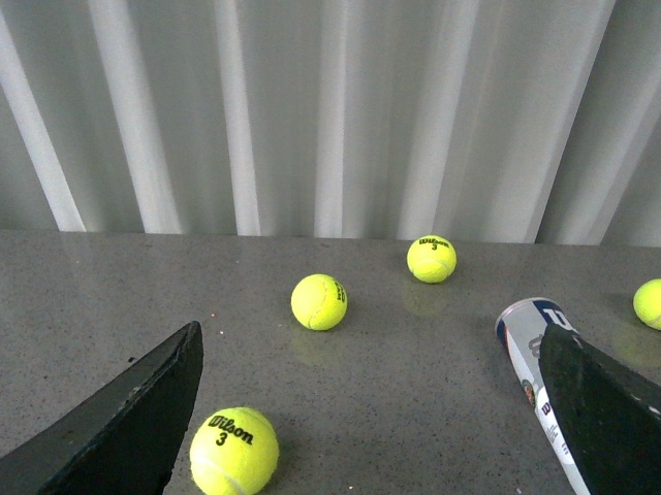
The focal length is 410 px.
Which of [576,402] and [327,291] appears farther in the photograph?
[327,291]

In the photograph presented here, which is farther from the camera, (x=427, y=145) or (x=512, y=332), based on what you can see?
(x=427, y=145)

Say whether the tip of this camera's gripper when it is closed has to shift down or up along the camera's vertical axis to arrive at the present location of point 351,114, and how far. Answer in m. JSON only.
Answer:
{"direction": "up", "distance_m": 0.222}

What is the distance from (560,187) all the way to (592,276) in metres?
0.156

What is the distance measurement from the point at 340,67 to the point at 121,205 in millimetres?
432

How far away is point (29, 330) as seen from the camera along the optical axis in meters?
0.480

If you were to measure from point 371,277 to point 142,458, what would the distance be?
1.803 ft

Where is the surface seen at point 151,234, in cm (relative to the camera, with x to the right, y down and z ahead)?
(-30.1, -3.2, 69.1)

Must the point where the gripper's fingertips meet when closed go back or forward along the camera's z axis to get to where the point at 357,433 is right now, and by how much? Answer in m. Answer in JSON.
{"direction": "forward", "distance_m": 0.286}

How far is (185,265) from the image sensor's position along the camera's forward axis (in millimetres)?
616

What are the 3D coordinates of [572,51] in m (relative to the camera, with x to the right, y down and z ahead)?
(0.329, -0.275, 0.553)

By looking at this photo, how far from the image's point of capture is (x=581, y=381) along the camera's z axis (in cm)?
8.5

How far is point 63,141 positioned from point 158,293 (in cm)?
28.0

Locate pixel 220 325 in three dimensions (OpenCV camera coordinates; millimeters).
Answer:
(-134, 88, 505)

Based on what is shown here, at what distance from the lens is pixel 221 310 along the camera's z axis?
52.8 cm

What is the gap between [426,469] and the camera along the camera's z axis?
36.0cm

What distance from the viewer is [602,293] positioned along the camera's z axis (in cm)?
61.4

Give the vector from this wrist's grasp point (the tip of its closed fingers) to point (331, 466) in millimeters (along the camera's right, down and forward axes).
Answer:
(-8, 165, 256)

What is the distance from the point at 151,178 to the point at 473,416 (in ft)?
1.817

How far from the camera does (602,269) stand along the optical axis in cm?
67.4

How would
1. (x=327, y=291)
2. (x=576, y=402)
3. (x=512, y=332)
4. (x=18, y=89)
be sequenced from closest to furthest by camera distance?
(x=576, y=402) → (x=512, y=332) → (x=327, y=291) → (x=18, y=89)

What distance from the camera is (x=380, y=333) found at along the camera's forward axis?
0.509 m

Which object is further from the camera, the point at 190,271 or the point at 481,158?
the point at 481,158

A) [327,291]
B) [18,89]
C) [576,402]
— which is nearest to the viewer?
[576,402]

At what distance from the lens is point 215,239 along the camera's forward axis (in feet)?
2.253

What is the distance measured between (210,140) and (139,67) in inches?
5.34

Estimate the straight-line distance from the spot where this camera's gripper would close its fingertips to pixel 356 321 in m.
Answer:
0.432
